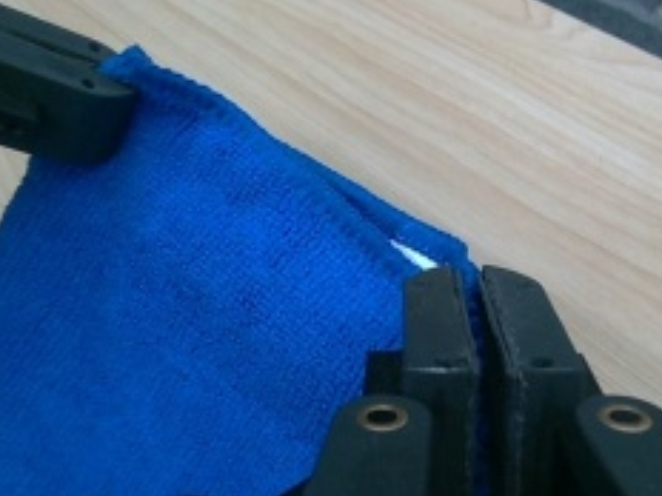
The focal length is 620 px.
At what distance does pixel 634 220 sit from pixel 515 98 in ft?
0.279

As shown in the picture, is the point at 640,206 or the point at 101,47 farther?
the point at 640,206

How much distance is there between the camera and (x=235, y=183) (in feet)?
0.470

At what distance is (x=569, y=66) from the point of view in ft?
0.972

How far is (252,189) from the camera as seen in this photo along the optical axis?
0.138 metres

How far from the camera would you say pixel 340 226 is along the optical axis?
11.7 cm

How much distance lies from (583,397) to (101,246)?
4.78 inches

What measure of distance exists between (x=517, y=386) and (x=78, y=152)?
11.7 centimetres

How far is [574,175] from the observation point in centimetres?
25.4

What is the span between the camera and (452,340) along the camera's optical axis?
7.8 cm

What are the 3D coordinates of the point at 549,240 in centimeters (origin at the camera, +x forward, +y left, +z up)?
(23.5, -8.6, 0.3)

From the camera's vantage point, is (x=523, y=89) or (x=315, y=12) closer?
(x=523, y=89)

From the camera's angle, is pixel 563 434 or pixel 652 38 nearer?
pixel 563 434

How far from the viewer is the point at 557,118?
0.275m

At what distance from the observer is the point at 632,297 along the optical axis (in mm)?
216

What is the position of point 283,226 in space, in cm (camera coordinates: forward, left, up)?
(12.3, 0.9, 0.4)

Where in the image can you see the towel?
(166, 352)

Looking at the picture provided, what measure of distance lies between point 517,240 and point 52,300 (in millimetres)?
160
